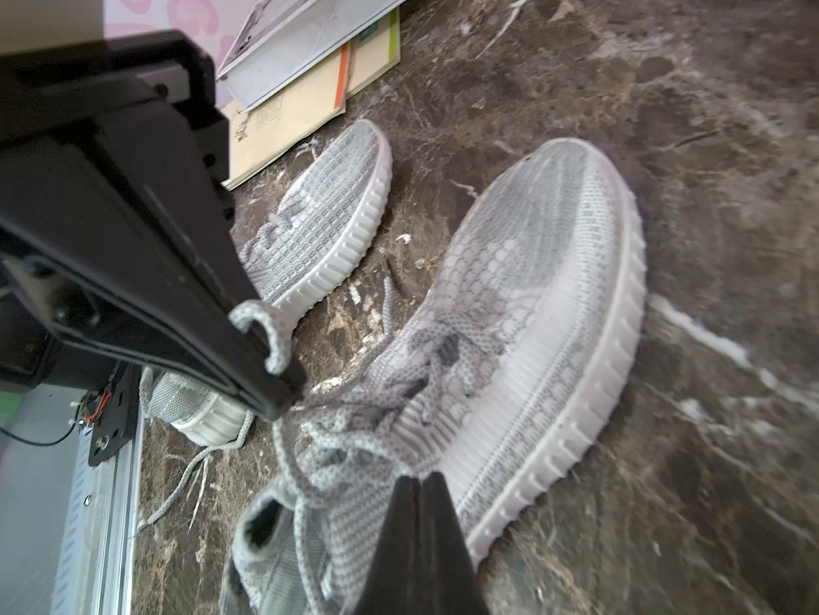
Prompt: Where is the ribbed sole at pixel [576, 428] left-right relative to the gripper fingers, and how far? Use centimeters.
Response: 5.8 centimeters to the right.

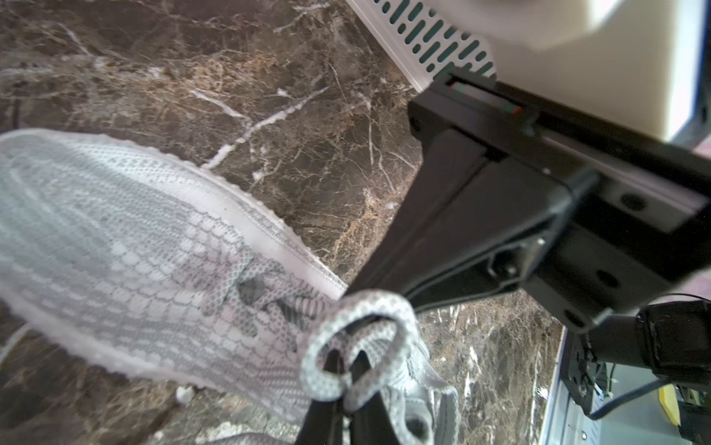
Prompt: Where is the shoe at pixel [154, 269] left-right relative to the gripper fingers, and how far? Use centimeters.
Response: 9.1 centimeters to the left.

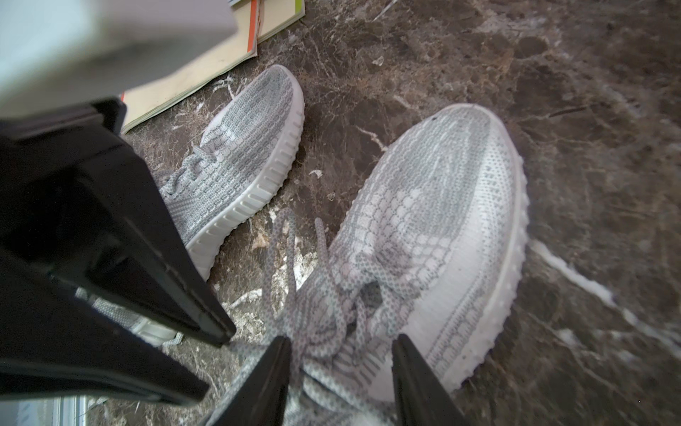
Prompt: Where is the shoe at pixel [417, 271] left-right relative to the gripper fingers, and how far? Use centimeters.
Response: 3.7 centimeters to the right.

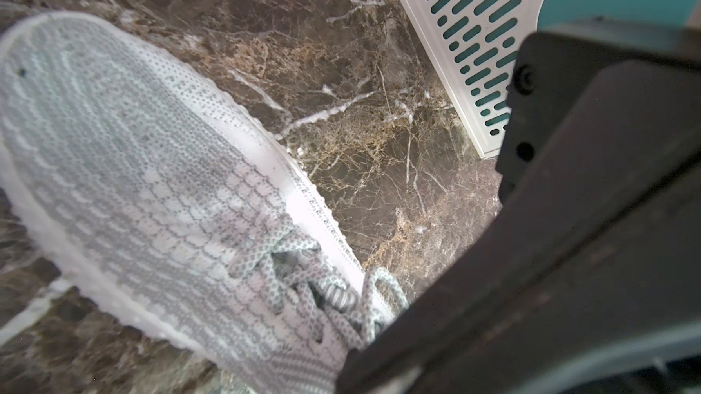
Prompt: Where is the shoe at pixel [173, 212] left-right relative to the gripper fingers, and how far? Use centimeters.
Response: 6.9 centimeters to the left.

